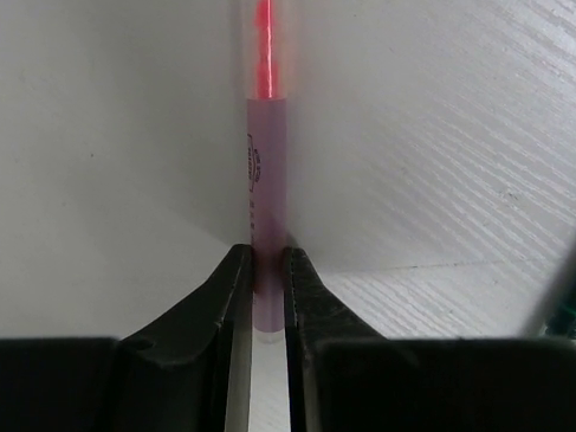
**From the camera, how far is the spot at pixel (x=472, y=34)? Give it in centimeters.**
11.8 cm

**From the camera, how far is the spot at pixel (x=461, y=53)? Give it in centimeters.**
12.1 cm

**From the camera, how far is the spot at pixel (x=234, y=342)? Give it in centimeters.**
7.5 cm

